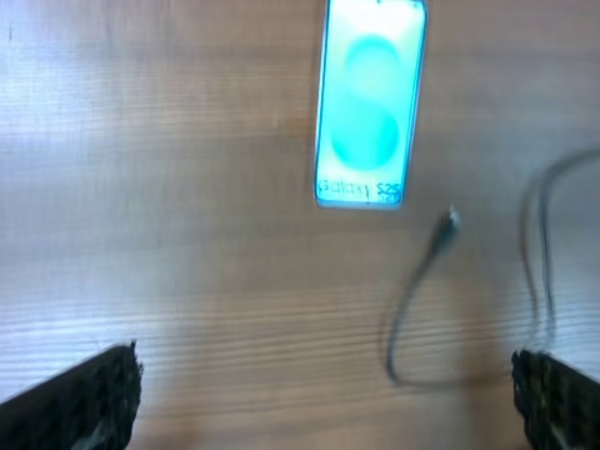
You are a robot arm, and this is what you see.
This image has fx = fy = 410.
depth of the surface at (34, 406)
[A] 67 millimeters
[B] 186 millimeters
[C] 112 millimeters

A

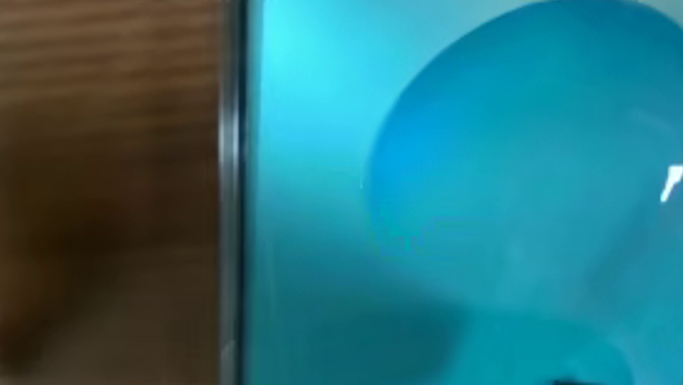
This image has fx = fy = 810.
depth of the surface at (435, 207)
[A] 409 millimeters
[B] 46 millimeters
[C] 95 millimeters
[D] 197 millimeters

C

